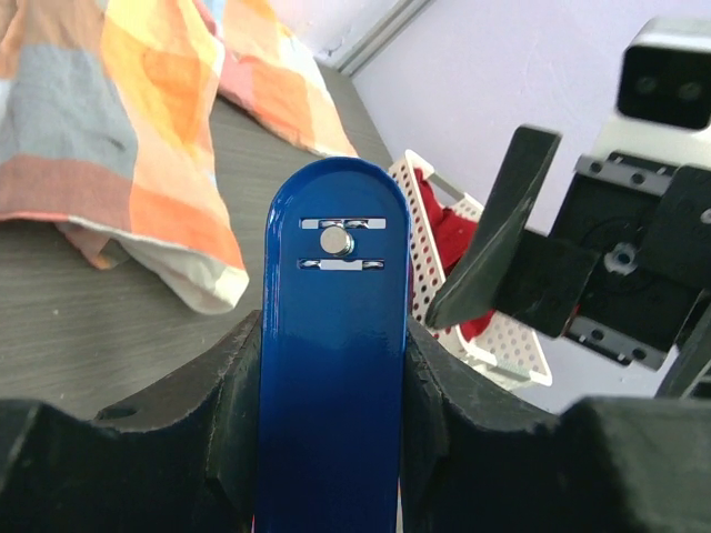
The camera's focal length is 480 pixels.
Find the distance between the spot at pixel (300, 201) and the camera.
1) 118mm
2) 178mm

1

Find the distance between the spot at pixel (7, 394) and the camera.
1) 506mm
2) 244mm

2

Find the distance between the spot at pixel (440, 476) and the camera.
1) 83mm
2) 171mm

1

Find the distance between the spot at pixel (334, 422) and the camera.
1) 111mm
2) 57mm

1

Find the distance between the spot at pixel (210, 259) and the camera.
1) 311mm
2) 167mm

1

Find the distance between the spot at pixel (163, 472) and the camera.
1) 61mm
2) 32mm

1

